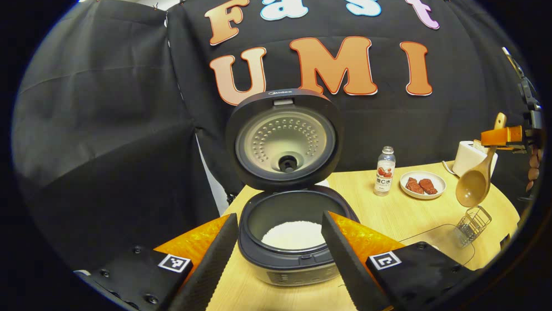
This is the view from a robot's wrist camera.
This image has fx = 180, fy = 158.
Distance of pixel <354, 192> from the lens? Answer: I'd estimate 61.4 centimetres.
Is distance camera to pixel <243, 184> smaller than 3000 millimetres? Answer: Yep.
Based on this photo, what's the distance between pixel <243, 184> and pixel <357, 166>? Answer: It's about 73.1 centimetres.
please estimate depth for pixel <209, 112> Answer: Close to 94.7 centimetres.
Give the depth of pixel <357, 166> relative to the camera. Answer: The camera is 78.2 centimetres from pixel <357, 166>.
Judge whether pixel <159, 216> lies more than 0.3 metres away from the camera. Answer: Yep.
